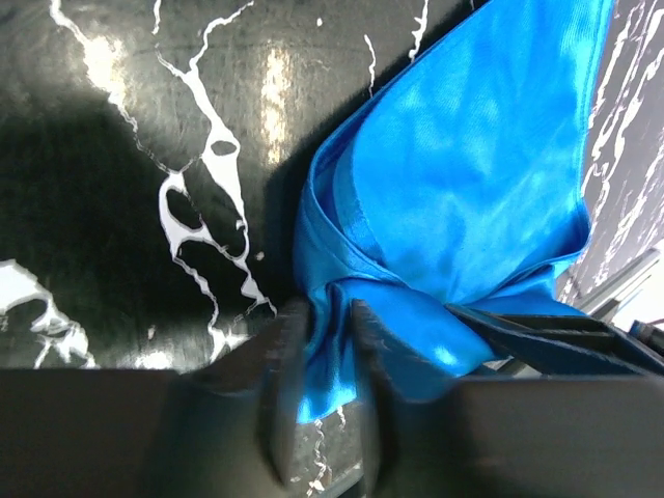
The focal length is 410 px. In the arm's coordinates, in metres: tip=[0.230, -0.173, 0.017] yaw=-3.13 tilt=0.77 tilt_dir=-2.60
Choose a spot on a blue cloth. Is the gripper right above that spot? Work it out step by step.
Blue cloth: pixel (441, 196)
Going straight down, the gripper lands at: (328, 305)
Gap right in the image ≈ 0.065 m
Gap up in the image ≈ 0.026 m
Image right, in the arm's axes = (cos(yaw), sin(yaw)) = (cos(-3.13), sin(-3.13)) = (-1.000, -0.012)
Image up, in the arm's axes = (-sin(yaw), cos(yaw)) = (0.012, -1.000)
Move = gap right * image right + gap up * image up = 0.065 * (-1.000, -0.012) + 0.026 * (0.012, -1.000) = (-0.065, -0.027) m
Goal = tip + move = (0.230, -0.173) + (-0.065, -0.027) = (0.165, -0.200) m
Distance to move = sqrt((-0.065)^2 + (-0.027)^2) = 0.070 m
Lined up (within 0.02 m)? 0.070 >= 0.02, so no
